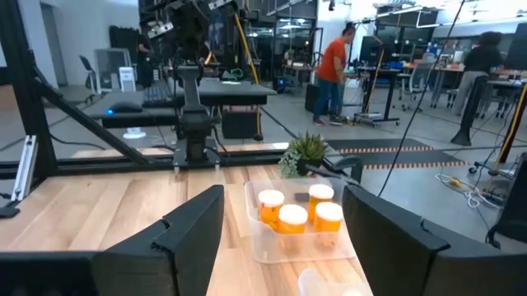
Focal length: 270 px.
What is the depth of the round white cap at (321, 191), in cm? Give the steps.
True size ≈ 4.7 cm
Opposite edges: (309, 191), (333, 191)
Size in pixels = 333 - 309 = 24 px
Depth = focal length * true size / size in pixels = 270 * 4.7 / 24 = 52.9 cm
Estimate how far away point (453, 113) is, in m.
4.975
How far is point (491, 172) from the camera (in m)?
2.731
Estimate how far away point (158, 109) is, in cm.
110.2
